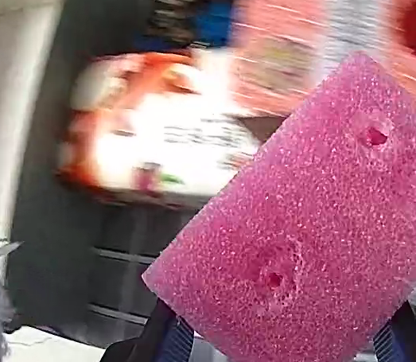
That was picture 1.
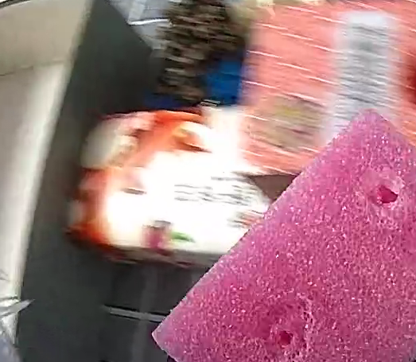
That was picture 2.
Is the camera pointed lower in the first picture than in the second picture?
Yes.
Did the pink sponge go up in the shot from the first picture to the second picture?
No.
